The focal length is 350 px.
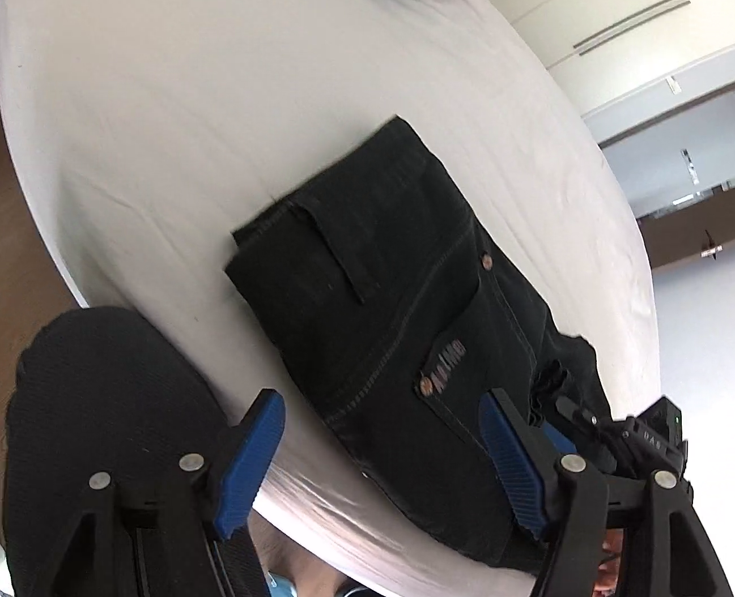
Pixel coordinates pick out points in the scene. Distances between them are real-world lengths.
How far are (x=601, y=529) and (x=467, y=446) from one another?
166mm

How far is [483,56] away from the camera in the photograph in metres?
0.557

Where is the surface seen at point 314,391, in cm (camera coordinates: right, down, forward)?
(-2.8, 4.9, 17.7)

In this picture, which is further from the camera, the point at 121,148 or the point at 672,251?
the point at 672,251

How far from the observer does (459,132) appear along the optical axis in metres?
0.381

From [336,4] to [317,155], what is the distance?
27.5cm

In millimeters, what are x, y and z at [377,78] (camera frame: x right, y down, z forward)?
(9, -231, 313)

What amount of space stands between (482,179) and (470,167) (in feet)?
0.076

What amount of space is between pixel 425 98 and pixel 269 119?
223 mm

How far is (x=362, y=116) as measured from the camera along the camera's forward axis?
0.280 meters

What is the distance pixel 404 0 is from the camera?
44.5 cm

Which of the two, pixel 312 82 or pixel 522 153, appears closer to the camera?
pixel 312 82

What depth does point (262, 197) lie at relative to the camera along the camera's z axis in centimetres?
20.7

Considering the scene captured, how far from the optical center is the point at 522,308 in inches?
11.19

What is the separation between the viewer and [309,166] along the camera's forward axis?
0.762ft

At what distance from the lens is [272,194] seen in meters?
0.211

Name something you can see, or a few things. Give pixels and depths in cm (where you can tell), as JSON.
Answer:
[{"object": "pants", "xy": [381, 272]}, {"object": "white bed", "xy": [165, 96], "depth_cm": 17.8}]
